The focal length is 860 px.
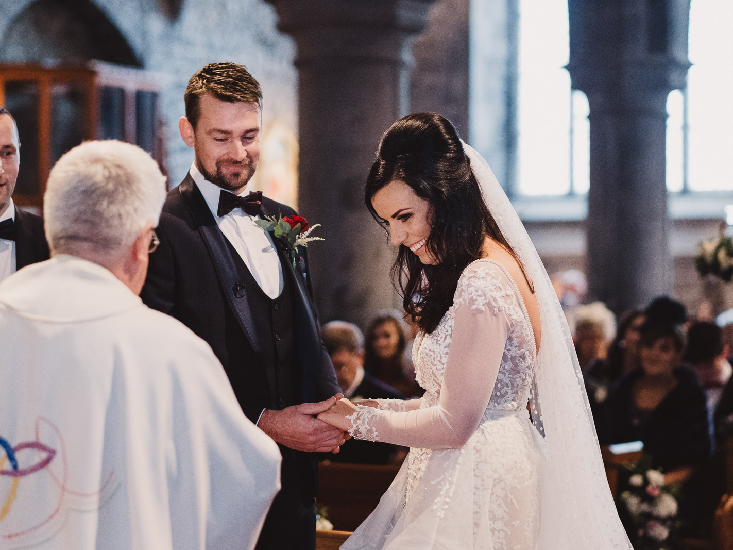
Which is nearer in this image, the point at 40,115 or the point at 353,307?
the point at 353,307

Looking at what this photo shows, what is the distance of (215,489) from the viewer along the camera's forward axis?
5.50 feet

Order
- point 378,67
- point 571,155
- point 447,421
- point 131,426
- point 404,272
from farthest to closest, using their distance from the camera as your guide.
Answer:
point 571,155 > point 378,67 > point 404,272 > point 447,421 > point 131,426

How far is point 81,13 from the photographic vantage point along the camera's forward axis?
9764 millimetres

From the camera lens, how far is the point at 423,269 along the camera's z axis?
2.73 metres

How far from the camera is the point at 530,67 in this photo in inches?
675

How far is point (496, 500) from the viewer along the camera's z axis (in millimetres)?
2441

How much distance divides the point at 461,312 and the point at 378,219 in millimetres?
512

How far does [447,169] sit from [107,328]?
1.20 meters

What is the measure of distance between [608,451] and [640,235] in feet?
15.3

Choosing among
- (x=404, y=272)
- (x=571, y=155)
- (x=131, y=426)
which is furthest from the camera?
(x=571, y=155)

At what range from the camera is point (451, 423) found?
236cm

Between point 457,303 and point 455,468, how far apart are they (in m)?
0.48

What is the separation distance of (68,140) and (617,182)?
5847 mm

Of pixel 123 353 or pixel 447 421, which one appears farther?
pixel 447 421

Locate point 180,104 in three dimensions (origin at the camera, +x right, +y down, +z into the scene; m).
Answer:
(-2.37, -2.17, 10.94)

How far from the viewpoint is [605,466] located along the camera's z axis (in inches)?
181

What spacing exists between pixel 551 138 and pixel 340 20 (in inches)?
464

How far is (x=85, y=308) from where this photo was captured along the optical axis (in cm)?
160

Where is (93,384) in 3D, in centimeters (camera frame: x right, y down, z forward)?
(-50, 20, 157)

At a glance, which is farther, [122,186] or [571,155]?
[571,155]

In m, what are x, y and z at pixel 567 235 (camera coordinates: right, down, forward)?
(3.88, -0.76, 16.69)

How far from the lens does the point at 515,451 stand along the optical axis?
8.13 ft
